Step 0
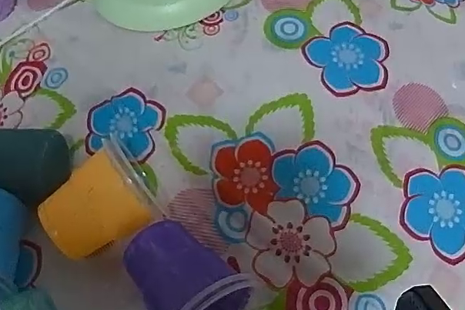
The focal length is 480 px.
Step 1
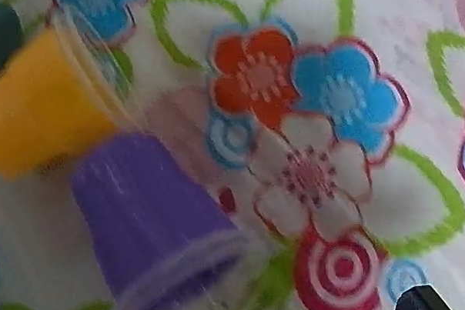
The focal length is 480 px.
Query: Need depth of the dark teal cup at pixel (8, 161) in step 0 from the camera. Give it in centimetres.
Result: Close to 37.0 centimetres.
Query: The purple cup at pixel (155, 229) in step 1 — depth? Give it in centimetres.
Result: Looks like 19.0 centimetres.
